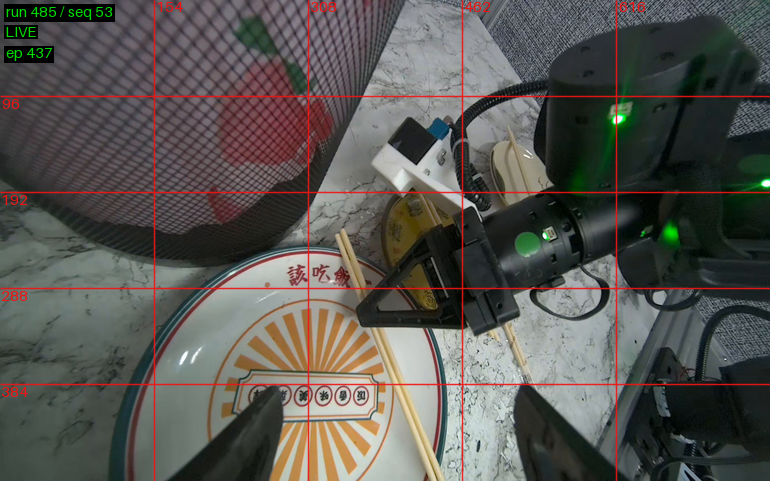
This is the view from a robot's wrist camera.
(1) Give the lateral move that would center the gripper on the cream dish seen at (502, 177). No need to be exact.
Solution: 16 cm right
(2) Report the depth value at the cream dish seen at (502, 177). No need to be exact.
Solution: 40 cm
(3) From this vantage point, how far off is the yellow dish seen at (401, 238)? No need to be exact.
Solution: 27 cm
